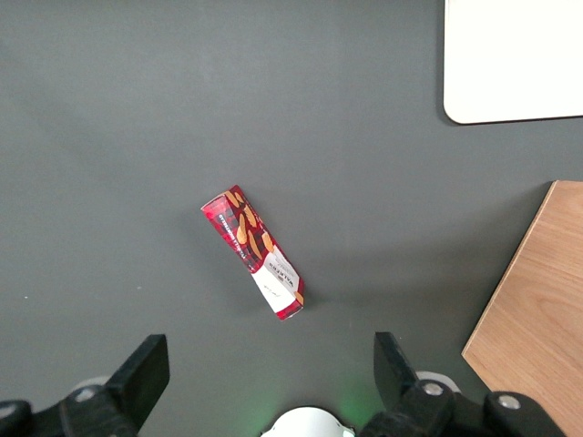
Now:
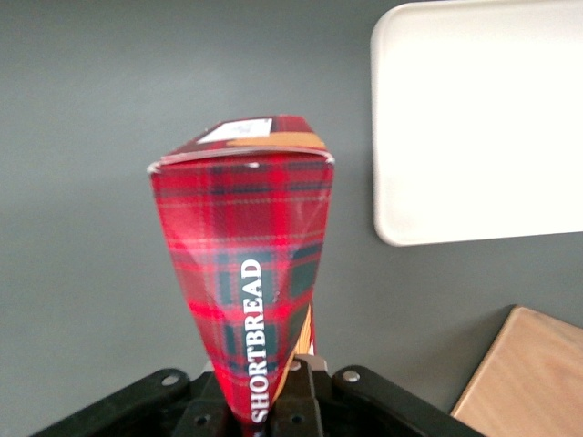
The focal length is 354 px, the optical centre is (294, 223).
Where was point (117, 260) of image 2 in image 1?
[246, 135]
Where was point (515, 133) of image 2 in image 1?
[554, 34]
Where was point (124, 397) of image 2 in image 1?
on the gripper
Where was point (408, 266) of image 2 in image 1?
[469, 144]
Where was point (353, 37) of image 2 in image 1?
out of view
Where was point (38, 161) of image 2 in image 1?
[198, 55]
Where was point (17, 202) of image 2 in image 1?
[178, 87]
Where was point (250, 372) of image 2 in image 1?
moved
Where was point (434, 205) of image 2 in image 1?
[490, 93]
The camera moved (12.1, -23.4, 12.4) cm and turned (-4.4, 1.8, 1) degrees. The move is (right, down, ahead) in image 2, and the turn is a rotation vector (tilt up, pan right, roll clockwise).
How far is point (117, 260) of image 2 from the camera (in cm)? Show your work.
Match in image 1: (246, 135)
Lens distortion: small
Without the rotation = (246, 135) rotated by (4.4, -1.8, -1) degrees = (232, 106)
Parallax in y = 106 − 260 = -154 px
Pixels from centre = 106 − 223 = -117 px
Depth = (focal length × move down − pixels from centre × move ahead) ÷ parallax = (354 × (-23.4) − (-117) × 12.4) ÷ (-154) = (-8283.6 − (-1450.8)) ÷ (-154) = -6832.8 ÷ (-154) = 44.4 cm
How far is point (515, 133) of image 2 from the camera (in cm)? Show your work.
Match in image 1: (554, 34)
Lens distortion: small
Without the rotation = (554, 34) rotated by (4.4, -1.8, -1) degrees = (545, -2)
Parallax in y = -2 − 133 = -135 px
Pixels from centre = -2 − 223 = -225 px
Depth = (focal length × move down − pixels from centre × move ahead) ÷ parallax = (354 × (-23.4) − (-225) × 12.4) ÷ (-135) = (-8283.6 − (-2790)) ÷ (-135) = -5493.6 ÷ (-135) = 40.7 cm
